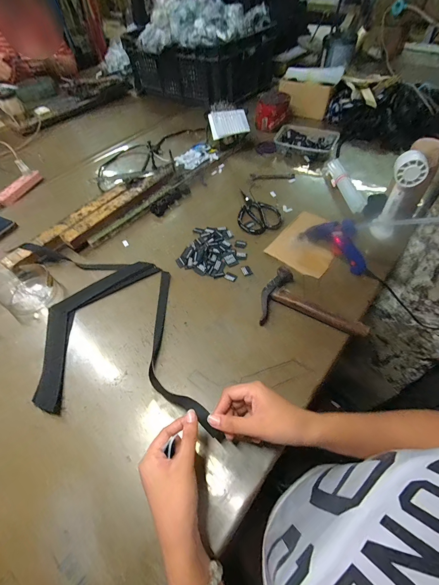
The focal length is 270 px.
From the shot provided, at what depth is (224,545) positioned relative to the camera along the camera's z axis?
0.325 meters

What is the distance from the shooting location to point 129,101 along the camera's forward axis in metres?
1.312

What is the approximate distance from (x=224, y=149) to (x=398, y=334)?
2.276ft

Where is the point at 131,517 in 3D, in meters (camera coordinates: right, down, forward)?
(-0.110, 0.281, 0.341)

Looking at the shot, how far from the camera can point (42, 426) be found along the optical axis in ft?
1.332

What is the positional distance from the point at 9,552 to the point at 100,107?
157.2 cm

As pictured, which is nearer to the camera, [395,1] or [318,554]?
[318,554]

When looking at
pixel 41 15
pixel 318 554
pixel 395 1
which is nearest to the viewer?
pixel 318 554

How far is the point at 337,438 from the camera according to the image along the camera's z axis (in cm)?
32.3

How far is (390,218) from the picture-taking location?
0.585 m

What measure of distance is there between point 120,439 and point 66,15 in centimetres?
256.0

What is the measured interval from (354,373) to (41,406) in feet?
2.841

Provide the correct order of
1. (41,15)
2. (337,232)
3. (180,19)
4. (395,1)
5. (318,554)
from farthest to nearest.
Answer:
(41,15)
(395,1)
(180,19)
(337,232)
(318,554)

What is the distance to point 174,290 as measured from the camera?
541mm

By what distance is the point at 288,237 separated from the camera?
1.993 feet

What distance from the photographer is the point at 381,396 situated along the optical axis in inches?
34.94

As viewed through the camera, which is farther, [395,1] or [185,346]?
[395,1]

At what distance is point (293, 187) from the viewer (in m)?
0.742

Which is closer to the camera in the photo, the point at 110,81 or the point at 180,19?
the point at 180,19

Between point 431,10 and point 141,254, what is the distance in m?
1.488

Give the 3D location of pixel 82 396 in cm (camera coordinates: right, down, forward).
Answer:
(-21.6, 16.4, 43.0)

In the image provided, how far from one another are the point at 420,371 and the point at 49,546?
2.768 feet

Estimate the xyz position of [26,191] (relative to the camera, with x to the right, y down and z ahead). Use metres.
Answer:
(-0.563, -0.294, 0.795)
